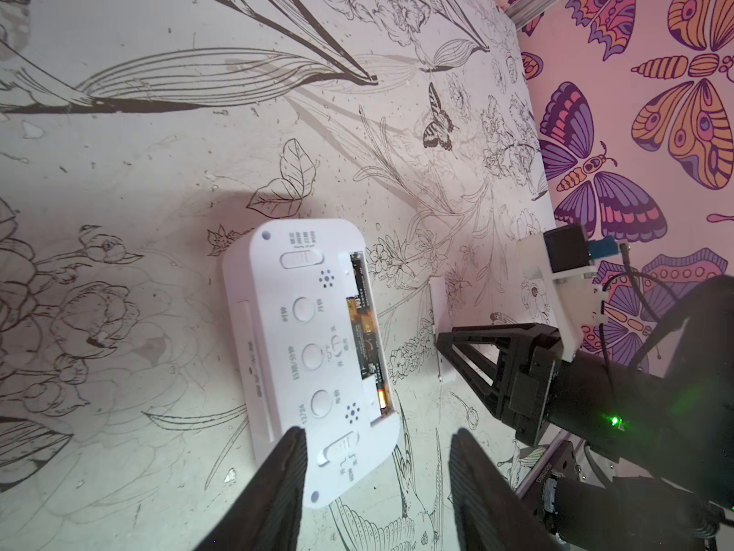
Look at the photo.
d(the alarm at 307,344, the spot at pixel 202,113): 15cm
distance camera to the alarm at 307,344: 16cm
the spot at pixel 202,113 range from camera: 19cm
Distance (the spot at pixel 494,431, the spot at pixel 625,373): 17cm
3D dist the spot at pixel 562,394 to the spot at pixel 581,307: 6cm
